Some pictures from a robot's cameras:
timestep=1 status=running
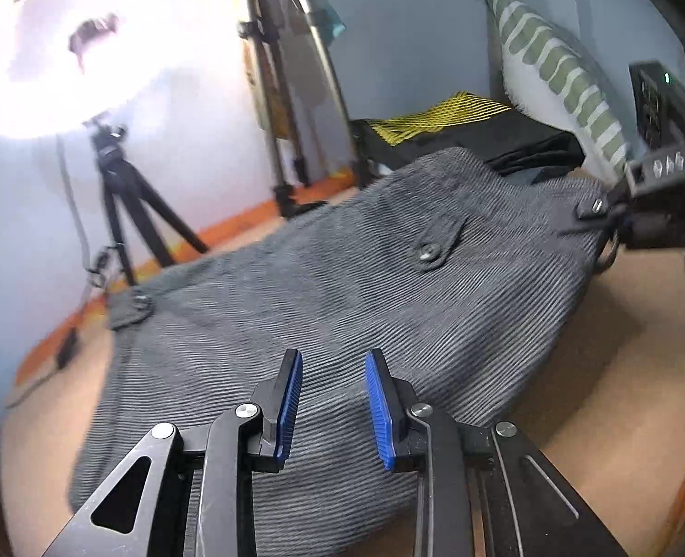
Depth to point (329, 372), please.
around 15.6 cm
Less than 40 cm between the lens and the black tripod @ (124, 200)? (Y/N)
Y
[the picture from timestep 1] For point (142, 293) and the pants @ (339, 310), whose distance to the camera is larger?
point (142, 293)
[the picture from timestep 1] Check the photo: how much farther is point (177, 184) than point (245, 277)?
around 6.5 cm
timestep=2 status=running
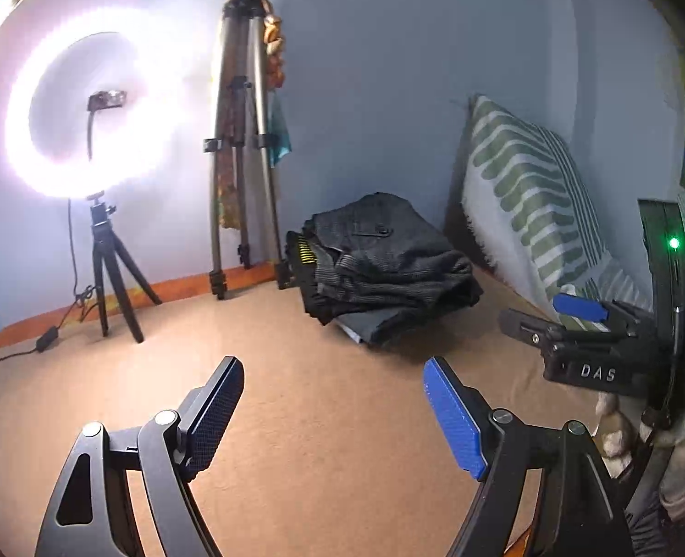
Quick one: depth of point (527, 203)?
around 49.9 cm
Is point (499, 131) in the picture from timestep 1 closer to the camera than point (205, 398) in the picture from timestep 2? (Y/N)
N
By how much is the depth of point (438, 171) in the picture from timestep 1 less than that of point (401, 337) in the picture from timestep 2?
15.4 cm
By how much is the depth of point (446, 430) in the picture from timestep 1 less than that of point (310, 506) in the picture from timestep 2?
11.1 cm
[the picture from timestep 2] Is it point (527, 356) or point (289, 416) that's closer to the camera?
point (289, 416)
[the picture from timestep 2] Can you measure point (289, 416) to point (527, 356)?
around 35.0 cm
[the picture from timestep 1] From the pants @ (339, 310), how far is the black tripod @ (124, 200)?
around 22.1 cm
